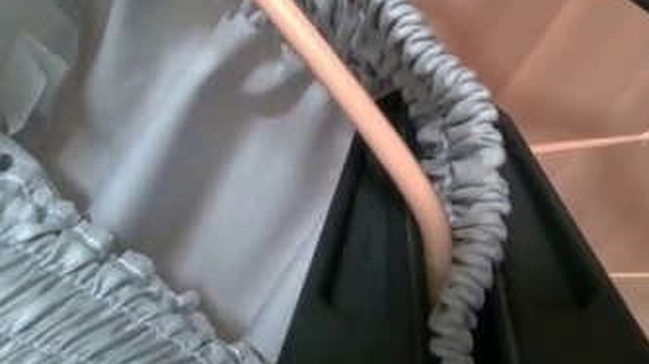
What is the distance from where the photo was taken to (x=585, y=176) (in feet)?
1.907

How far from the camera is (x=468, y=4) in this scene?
1.784ft

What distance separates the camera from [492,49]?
553 millimetres

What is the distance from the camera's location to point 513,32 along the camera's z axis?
53.6 centimetres

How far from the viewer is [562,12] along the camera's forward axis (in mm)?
513

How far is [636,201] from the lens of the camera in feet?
1.854
